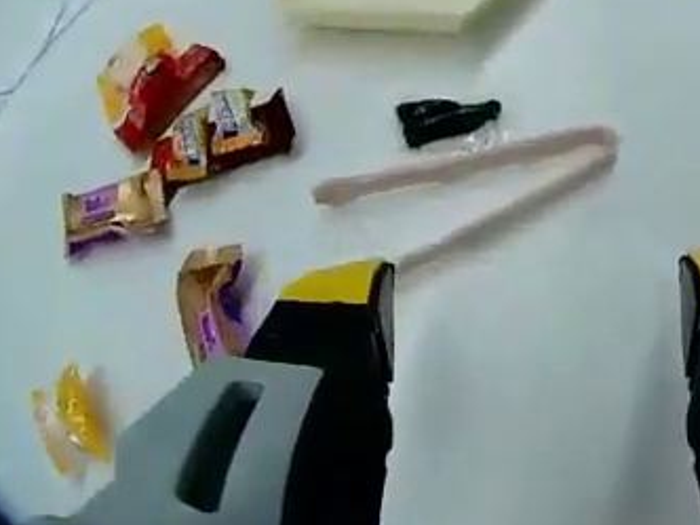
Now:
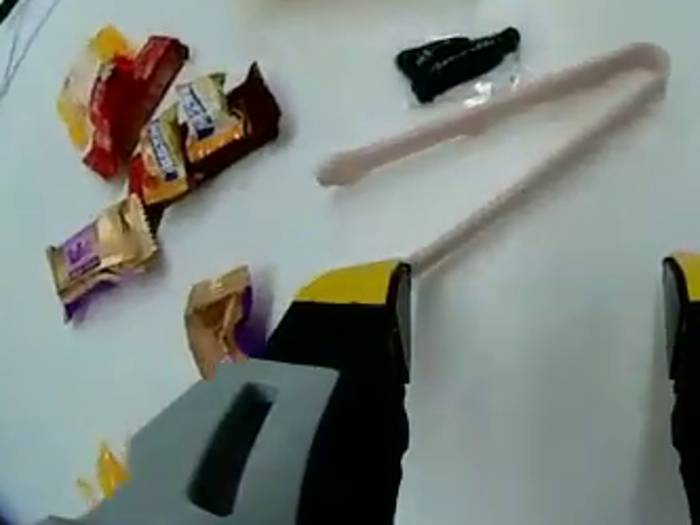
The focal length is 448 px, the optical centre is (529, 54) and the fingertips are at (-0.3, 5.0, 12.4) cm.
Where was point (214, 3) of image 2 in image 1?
[255, 27]
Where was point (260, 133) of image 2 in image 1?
[274, 145]
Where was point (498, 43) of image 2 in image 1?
[481, 111]
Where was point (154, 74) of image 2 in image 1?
[193, 76]
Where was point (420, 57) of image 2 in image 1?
[416, 111]
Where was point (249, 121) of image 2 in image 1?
[268, 133]
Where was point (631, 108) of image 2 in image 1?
[584, 174]
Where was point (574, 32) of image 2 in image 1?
[549, 109]
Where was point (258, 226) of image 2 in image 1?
[258, 219]
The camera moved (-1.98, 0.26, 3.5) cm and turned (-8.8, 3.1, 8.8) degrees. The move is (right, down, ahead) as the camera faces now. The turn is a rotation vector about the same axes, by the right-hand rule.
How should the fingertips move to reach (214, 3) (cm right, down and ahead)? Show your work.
Match in image 1: (255, 27)
Lens distortion: too large to triangulate
Depth ~ 20.9 cm
Right of the camera ~ -18.1 cm
Down from the camera ~ -2.9 cm
Offset = (right, down, depth) - fingertips = (-18.1, -2.9, 20.9) - (-0.3, 5.0, 12.4) = (-17.8, -7.9, 8.5) cm
Would the fingertips close on that exact spot? no
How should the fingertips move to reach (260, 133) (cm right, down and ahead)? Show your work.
Match in image 1: (274, 145)
Lens distortion: too large to triangulate
Depth ~ 15.5 cm
Right of the camera ~ -10.8 cm
Down from the camera ~ 3.2 cm
Offset = (right, down, depth) - fingertips = (-10.8, 3.2, 15.5) - (-0.3, 5.0, 12.4) = (-10.5, -1.8, 3.1) cm
Would the fingertips close on that exact spot? no
